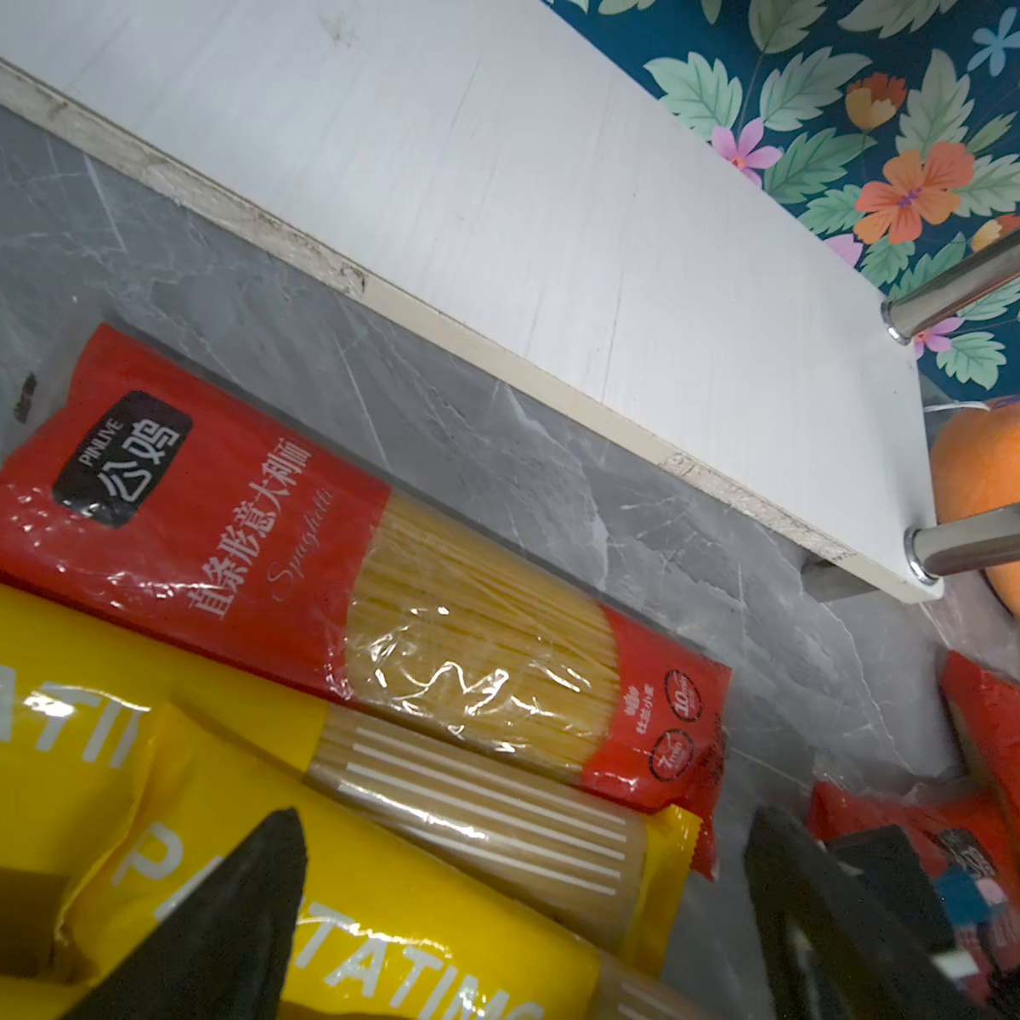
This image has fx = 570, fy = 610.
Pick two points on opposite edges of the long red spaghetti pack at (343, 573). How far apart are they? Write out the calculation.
Actual span ≈ 26.1 cm
Edge pixels: (26, 443), (723, 730)
Apparent span = √((723 − 26)² + (730 − 443)²) = 754 px
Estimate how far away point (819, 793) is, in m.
0.28
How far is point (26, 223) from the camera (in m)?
0.20
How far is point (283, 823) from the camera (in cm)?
8.8
